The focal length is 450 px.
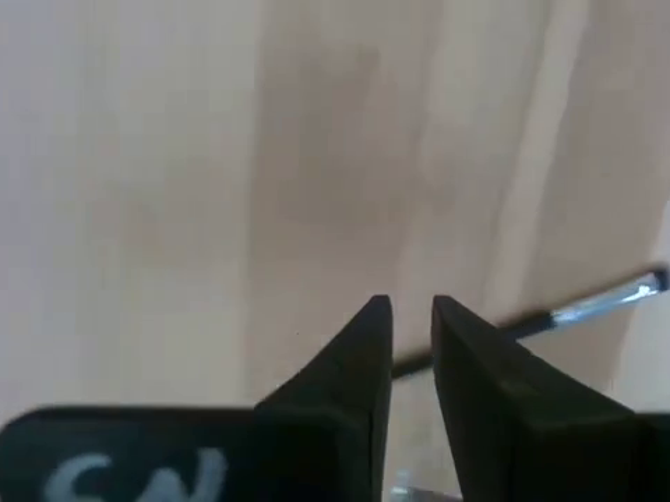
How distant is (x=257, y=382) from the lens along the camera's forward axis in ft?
0.474

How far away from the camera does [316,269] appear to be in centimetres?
13.5

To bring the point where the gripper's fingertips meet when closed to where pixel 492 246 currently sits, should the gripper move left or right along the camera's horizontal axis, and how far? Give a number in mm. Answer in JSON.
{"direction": "right", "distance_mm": 31}

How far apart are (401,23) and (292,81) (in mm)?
32

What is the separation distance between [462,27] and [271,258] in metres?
0.082

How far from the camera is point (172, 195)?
0.125 metres

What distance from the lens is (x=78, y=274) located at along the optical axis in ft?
0.422

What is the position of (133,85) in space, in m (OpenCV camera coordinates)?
(-0.050, -0.041, 0.116)

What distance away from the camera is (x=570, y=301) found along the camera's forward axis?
148mm

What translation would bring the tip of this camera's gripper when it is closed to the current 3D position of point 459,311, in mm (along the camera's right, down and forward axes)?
(9, -6, -13)

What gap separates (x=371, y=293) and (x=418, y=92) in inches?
2.34

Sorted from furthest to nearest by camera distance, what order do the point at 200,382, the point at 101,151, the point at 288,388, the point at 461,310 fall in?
the point at 200,382 → the point at 101,151 → the point at 461,310 → the point at 288,388

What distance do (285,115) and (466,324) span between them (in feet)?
0.235

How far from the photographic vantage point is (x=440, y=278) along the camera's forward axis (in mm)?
140

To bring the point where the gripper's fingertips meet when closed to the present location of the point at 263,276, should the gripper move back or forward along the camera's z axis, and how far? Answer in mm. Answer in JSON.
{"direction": "forward", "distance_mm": 26}

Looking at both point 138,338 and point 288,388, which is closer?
point 288,388

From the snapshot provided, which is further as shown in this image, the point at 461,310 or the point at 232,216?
the point at 232,216

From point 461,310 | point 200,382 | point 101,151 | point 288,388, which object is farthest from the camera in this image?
point 200,382

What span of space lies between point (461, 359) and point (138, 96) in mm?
99

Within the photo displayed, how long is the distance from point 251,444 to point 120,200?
0.106m

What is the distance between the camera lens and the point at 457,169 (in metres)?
0.130

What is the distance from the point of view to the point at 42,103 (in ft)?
0.378

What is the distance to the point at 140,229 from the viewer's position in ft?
0.416

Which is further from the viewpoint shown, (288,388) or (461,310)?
(461,310)

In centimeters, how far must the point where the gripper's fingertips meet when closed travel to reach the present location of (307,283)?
3.9

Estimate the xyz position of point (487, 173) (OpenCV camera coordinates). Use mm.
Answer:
(45, -23, 132)

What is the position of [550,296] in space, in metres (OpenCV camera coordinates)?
(0.071, 0.015, 0.146)
